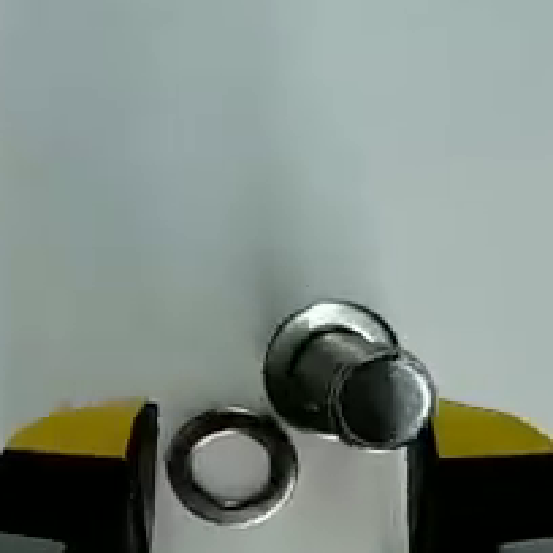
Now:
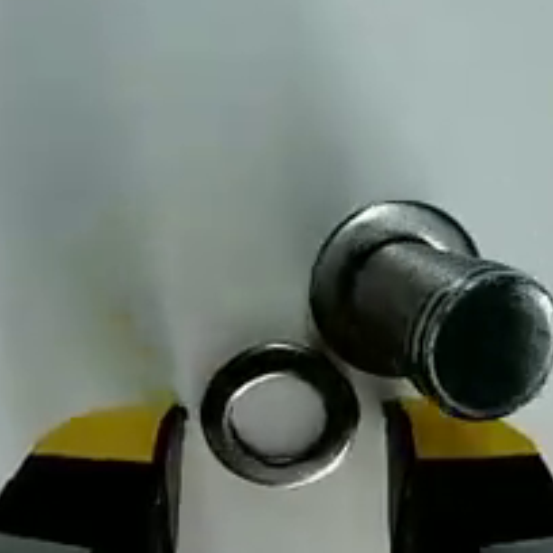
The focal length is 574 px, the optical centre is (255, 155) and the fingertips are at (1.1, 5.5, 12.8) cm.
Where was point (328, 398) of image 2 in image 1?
[273, 454]
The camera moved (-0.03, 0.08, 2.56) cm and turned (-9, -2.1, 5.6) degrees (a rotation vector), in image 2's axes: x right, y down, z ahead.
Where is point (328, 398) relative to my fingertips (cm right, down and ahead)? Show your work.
Same point in image 1: (273, 454)
Lens distortion: too large to triangulate
Depth ≈ 11.2 cm
Right of the camera ≈ 1.5 cm
Down from the camera ≈ 5.1 cm
Offset = (right, down, depth) − fingertips = (1.5, 5.1, 11.2) − (1.1, 5.5, 12.8) = (0.4, -0.4, -1.6) cm
Is that point where the fingertips would close? yes
